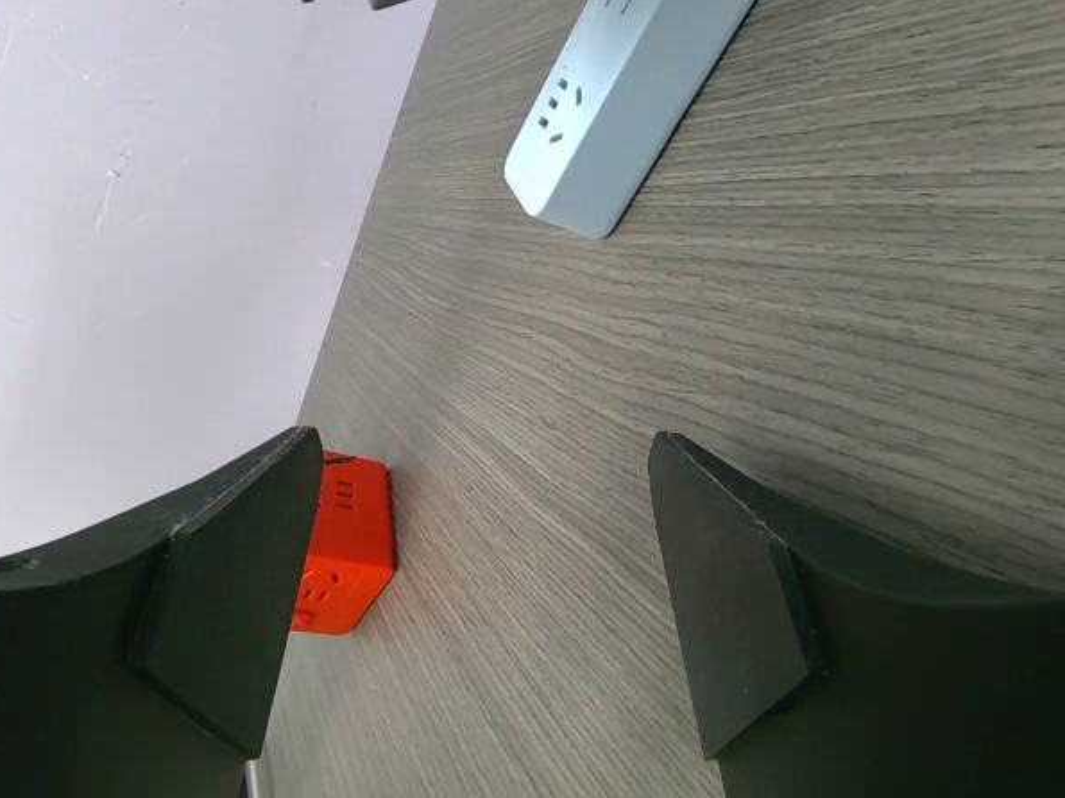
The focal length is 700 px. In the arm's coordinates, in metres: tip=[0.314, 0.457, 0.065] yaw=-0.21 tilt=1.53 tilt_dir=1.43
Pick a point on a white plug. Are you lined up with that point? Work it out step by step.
White plug: pixel (668, 2)
Where the gripper would land if lowered vertically: (656, 503)
Offset right in the picture ≈ 0.059 m
Offset up in the picture ≈ 0.107 m
Picture right, in the arm's axes = (cos(yaw), sin(yaw)) = (cos(-0.21), sin(-0.21)) = (0.978, -0.208)
Picture up, in the arm's axes = (-sin(yaw), cos(yaw)) = (0.208, 0.978)
Move = offset right * picture right + offset up * picture up = 0.059 * (0.978, -0.208) + 0.107 * (0.208, 0.978) = (0.080, 0.092) m
Goal = tip + move = (0.314, 0.457) + (0.080, 0.092) = (0.394, 0.549) m
Distance to move = sqrt(0.080^2 + 0.092^2) = 0.122 m
Lined up (within 0.02 m)? 0.122 >= 0.02, so no
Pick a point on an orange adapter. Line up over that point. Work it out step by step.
Orange adapter: pixel (351, 560)
Where the gripper would land if lowered vertically: (656, 503)
Offset right in the picture ≈ -0.152 m
Offset up in the picture ≈ 0.029 m, after correcting for the viewing angle (in raw pixels, the point is below the landing spot)
Picture right, in the arm's axes = (cos(yaw), sin(yaw)) = (cos(-0.21), sin(-0.21)) = (0.978, -0.208)
Picture up, in the arm's axes = (-sin(yaw), cos(yaw)) = (0.208, 0.978)
Move = offset right * picture right + offset up * picture up = -0.152 * (0.978, -0.208) + 0.029 * (0.208, 0.978) = (-0.143, 0.060) m
Goal = tip + move = (0.314, 0.457) + (-0.143, 0.060) = (0.171, 0.517) m
Distance to move = sqrt((-0.143)^2 + 0.060^2) = 0.155 m
Lined up before moving (within 0.02 m)? 0.155 >= 0.02, so no
